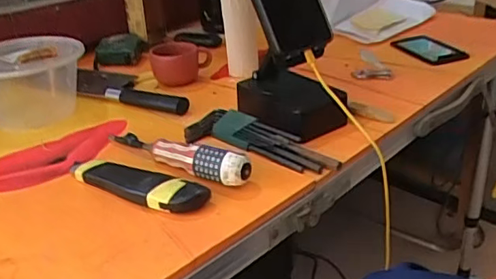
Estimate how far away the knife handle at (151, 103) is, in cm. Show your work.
Edges: (105, 92), (189, 107)
Physical span across the view ≈ 10.8 cm
Span in the image = √((189 − 105)² + (107 − 92)²) = 85 px
Focal length ≈ 520 px
Depth = focal length × physical span / span in the image = 520 × 10.8 / 85 = 66.1 cm
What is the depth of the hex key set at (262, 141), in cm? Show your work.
Edges: (186, 127), (340, 167)
Physical span across the view ≈ 16.8 cm
Span in the image = √((340 − 186)² + (167 − 127)²) = 159 px
Depth = focal length × physical span / span in the image = 520 × 16.8 / 159 = 54.9 cm
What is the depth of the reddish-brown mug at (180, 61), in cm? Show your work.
Edges: (149, 60), (211, 60)
Physical span across the view ≈ 8.7 cm
Span in the image = 211 − 149 = 62 px
Depth = focal length × physical span / span in the image = 520 × 8.7 / 62 = 73.0 cm
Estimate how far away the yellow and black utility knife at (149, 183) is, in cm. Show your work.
Edges: (70, 168), (206, 202)
Physical span across the view ≈ 12.9 cm
Span in the image = √((206 − 70)² + (202 − 168)²) = 140 px
Depth = focal length × physical span / span in the image = 520 × 12.9 / 140 = 47.9 cm
